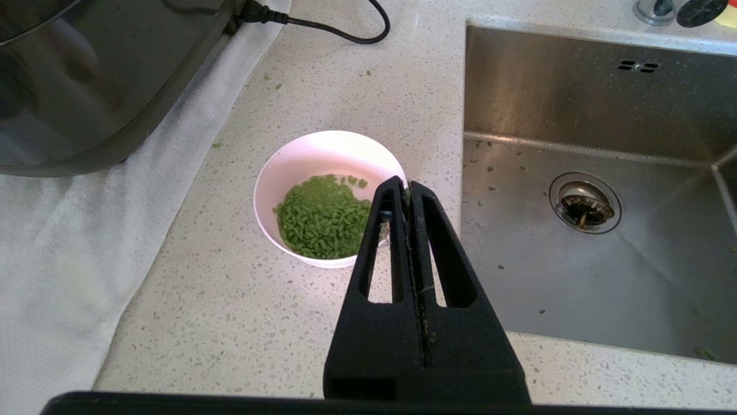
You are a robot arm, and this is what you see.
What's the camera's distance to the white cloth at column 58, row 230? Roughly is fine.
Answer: approx. 31 cm
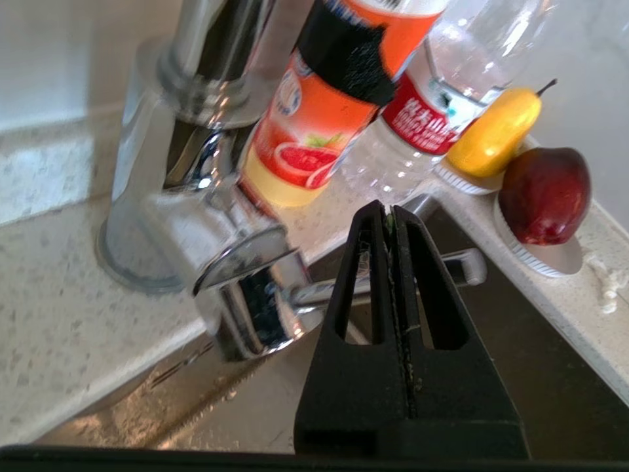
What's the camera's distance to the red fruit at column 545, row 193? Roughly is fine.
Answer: approx. 34 cm
